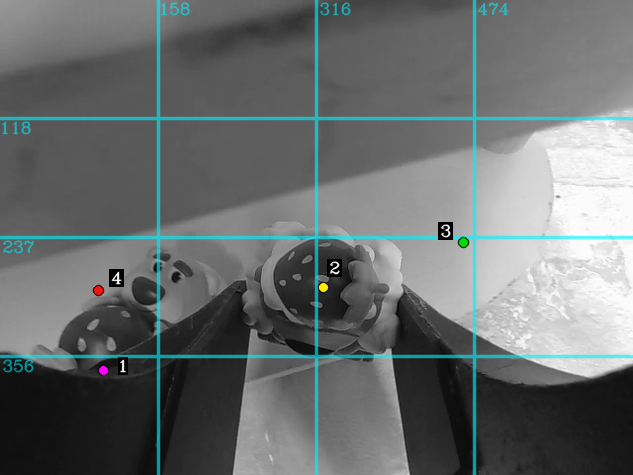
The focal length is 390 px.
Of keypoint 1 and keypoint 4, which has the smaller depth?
Keypoint 1 is nearer the lens.

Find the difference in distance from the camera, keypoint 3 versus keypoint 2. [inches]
By about 3.1 in.

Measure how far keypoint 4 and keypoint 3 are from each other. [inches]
They're about 7.0 in apart.

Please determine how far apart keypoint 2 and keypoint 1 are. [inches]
I get 2.3 in.

